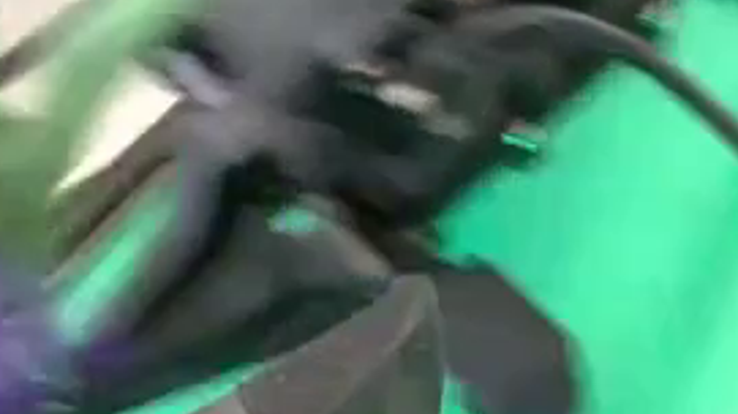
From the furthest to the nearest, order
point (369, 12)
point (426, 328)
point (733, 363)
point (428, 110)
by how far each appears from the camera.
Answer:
point (733, 363) → point (428, 110) → point (369, 12) → point (426, 328)

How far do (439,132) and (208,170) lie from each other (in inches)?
2.49

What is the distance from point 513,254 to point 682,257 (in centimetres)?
9.9

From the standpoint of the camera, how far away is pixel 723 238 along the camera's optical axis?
50.0cm

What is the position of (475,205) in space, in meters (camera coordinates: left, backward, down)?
(-0.065, -0.532, -0.001)

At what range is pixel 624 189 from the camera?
0.53 meters

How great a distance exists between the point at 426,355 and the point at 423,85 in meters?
0.12

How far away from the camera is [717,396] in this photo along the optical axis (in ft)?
1.43

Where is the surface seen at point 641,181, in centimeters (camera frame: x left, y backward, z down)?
(-17.0, -53.4, -1.6)

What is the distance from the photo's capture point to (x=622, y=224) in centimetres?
51.3

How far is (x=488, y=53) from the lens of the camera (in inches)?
8.99

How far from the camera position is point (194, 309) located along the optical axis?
0.815ft

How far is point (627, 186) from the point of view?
0.53m

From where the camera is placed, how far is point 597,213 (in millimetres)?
521

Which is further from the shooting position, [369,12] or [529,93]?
[529,93]

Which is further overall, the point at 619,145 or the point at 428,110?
the point at 619,145

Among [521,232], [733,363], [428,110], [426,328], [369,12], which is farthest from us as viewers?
[521,232]

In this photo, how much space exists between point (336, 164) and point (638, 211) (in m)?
0.33

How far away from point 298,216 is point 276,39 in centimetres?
6.1

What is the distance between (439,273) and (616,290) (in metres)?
0.30

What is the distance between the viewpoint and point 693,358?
1.480 ft

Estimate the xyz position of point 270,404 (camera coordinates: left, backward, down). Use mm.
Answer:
(7, -76, 16)

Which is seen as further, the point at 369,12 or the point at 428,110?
the point at 428,110
